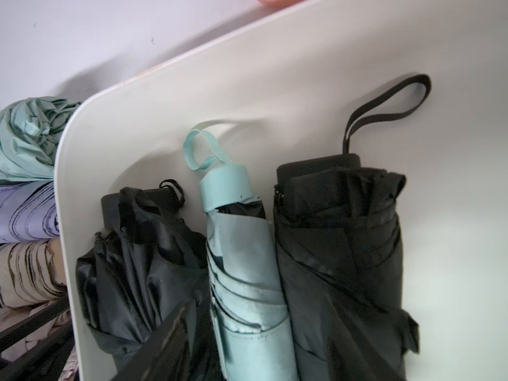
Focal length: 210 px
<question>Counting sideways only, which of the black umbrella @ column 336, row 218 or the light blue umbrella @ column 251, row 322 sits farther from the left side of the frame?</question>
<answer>The black umbrella.</answer>
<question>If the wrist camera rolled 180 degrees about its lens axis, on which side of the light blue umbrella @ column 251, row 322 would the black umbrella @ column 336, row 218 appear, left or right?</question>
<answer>Left.</answer>
